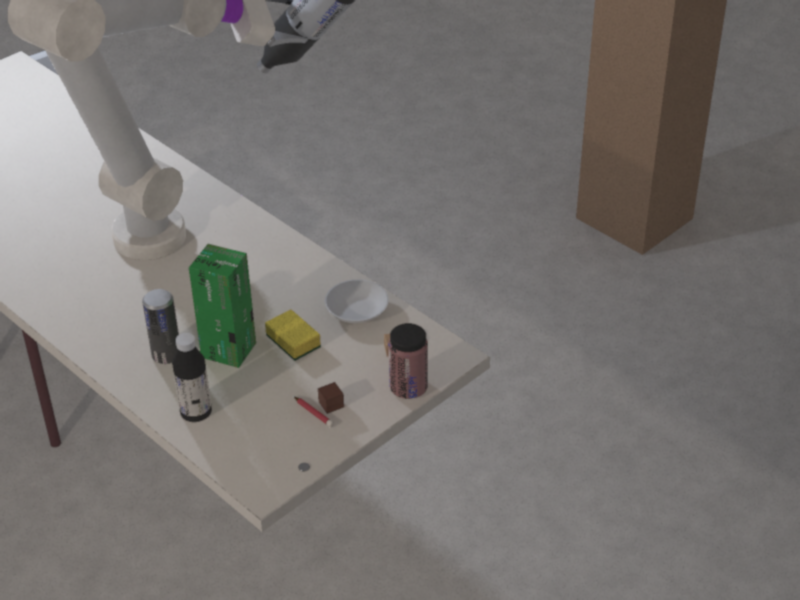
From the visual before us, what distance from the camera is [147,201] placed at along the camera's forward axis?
2594 mm

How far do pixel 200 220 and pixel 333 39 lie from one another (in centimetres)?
249.7

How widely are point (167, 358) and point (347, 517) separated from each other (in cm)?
109.4

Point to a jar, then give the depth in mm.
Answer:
(408, 361), 2328 mm

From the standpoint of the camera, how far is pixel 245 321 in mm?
2432

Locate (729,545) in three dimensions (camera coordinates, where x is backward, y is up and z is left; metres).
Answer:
(-3.341, -0.581, -0.780)

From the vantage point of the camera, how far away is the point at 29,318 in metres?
2.561

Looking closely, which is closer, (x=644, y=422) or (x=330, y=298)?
(x=330, y=298)

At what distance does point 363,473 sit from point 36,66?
4.115 ft

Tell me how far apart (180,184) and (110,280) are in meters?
0.222

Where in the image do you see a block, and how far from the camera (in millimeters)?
[331,397], 2351 millimeters

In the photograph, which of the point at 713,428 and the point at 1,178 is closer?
the point at 1,178

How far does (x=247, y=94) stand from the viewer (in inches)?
191.57

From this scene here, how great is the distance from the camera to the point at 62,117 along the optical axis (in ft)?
10.046

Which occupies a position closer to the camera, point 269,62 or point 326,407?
point 326,407

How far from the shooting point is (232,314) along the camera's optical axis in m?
2.373

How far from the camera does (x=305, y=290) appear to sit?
8.569 ft

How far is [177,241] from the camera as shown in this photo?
2694mm

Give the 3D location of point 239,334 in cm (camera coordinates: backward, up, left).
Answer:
(-242.0, -5.9, 27.5)
